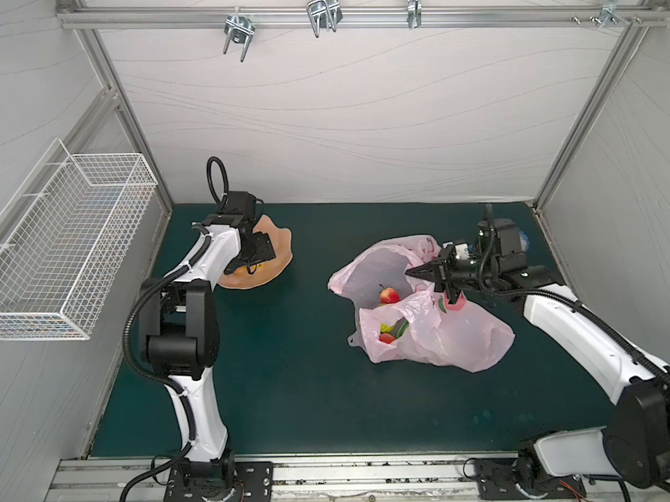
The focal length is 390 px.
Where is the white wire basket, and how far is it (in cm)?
(50, 263), 70.1 cm
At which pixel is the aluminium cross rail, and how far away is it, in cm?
(69, 18), 79.5 cm
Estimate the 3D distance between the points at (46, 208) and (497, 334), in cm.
91.2
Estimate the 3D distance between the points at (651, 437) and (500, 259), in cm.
30.2
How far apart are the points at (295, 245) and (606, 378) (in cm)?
76.5
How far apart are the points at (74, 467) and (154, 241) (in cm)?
61.6
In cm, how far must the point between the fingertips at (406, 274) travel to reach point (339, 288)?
16.1
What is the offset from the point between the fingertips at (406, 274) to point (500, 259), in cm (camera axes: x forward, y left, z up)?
-15.4, -13.2, 3.7
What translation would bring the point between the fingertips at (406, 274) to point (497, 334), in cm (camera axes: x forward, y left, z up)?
2.2, -19.8, -13.0
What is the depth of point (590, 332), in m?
0.508
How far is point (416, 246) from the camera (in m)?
0.870
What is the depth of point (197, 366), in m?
0.536
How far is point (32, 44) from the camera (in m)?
0.731
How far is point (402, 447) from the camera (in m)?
0.801
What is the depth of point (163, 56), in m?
0.915
